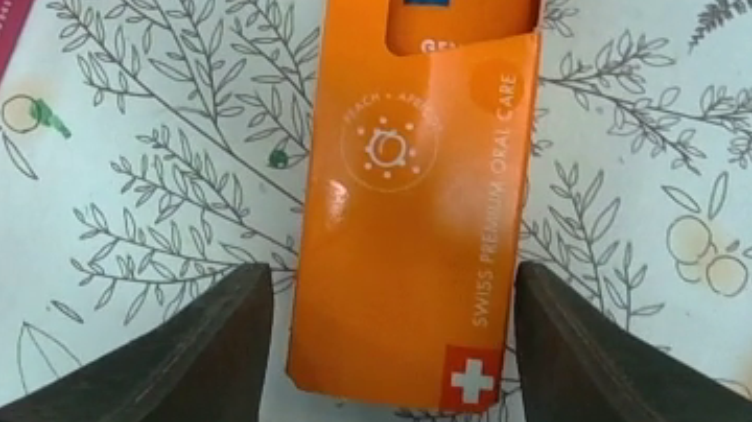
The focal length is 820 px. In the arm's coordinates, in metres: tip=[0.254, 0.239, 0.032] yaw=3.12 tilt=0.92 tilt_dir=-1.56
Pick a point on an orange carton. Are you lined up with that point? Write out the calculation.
Orange carton: pixel (431, 42)
Where the gripper would land, going straight down: (389, 284)
Gap right in the picture ~ 0.008 m
Gap up in the picture ~ 0.041 m
Picture right, in the arm's axes = (cos(yaw), sin(yaw)) = (cos(3.12), sin(3.12)) = (-1.000, 0.022)
Picture up, in the arm's axes = (-sin(yaw), cos(yaw)) = (-0.022, -1.000)
Move = gap right * picture right + gap up * picture up = 0.008 * (-1.000, 0.022) + 0.041 * (-0.022, -1.000) = (-0.009, -0.041) m
New position = tip + move = (0.254, 0.239) + (-0.009, -0.041) = (0.245, 0.198) m
Distance to move = sqrt((-0.009)**2 + (-0.041)**2) = 0.042 m
Lined up (within 0.02 m)? 0.042 >= 0.02, so no
